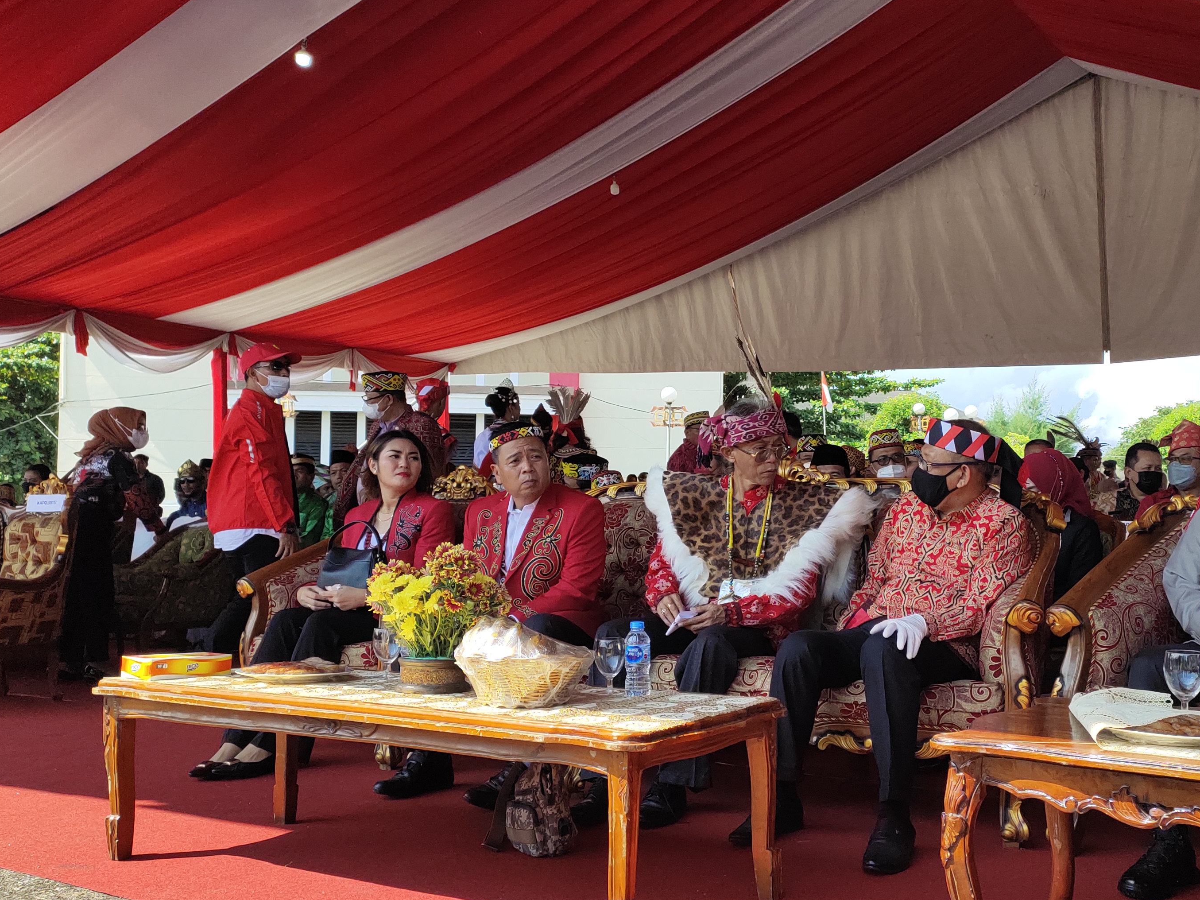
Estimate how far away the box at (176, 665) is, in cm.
345.3
